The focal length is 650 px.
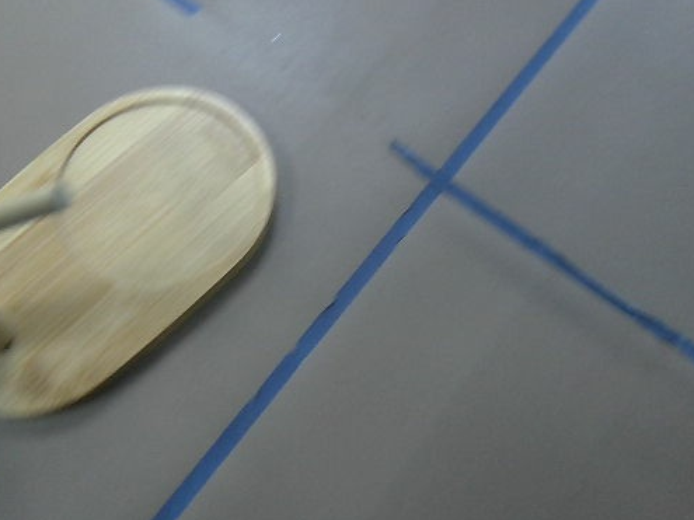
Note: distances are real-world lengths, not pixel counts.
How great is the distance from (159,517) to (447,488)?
14.7 cm

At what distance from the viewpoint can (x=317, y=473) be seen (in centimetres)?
33.5

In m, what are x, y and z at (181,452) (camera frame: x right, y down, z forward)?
(-0.086, 0.100, 0.340)

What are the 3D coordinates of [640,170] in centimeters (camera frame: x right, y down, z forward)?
(18.4, -5.6, 41.1)

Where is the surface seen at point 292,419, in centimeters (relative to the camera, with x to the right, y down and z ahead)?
(-2.9, 8.5, 34.6)

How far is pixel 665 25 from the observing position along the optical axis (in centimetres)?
46.0

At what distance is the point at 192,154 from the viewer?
408 mm

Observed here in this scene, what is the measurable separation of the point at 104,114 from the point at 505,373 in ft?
0.975

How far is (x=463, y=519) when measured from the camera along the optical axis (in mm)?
330

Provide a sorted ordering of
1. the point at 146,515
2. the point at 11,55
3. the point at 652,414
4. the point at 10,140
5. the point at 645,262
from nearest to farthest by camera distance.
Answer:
the point at 146,515
the point at 652,414
the point at 645,262
the point at 10,140
the point at 11,55

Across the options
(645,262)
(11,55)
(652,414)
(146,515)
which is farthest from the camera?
(11,55)

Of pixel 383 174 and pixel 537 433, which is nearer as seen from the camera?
pixel 537 433

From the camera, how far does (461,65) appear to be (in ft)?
1.451

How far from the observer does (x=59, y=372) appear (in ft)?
1.152

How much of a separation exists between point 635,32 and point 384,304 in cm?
27.1

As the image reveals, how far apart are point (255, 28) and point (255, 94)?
0.187 feet

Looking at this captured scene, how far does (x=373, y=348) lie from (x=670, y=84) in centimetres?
27.3

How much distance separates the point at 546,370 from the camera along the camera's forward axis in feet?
1.181

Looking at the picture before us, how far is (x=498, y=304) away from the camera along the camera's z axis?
37.4 cm

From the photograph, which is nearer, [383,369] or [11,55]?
[383,369]

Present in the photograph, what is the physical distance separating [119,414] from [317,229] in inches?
5.94

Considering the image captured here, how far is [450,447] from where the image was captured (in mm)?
343
